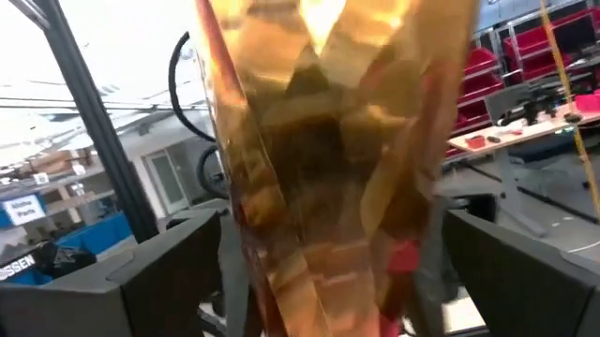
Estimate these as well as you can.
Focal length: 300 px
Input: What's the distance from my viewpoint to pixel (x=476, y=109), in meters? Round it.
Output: About 3.64 m
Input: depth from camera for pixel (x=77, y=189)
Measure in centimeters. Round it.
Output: About 327 cm
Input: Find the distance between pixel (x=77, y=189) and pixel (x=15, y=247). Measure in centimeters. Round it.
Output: About 79 cm
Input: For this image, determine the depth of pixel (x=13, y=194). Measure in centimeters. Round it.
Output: About 252 cm
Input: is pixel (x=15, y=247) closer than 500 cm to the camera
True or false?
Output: True
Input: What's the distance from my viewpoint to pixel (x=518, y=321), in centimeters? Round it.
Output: About 7 cm
